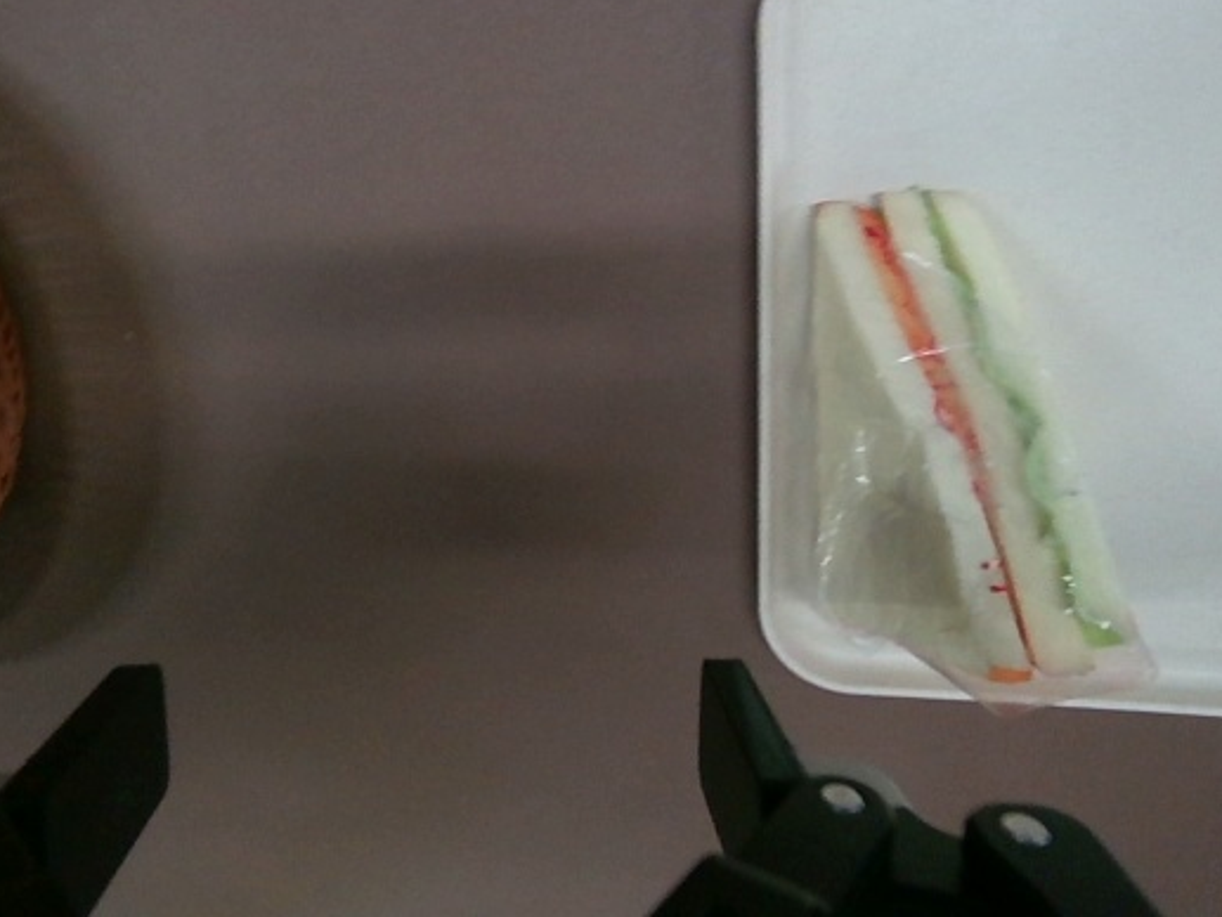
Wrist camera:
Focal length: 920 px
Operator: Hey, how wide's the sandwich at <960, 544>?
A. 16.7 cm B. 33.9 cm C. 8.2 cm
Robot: C
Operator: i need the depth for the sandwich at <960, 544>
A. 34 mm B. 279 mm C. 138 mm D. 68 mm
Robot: B
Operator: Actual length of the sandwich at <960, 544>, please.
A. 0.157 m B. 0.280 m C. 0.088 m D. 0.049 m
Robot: A
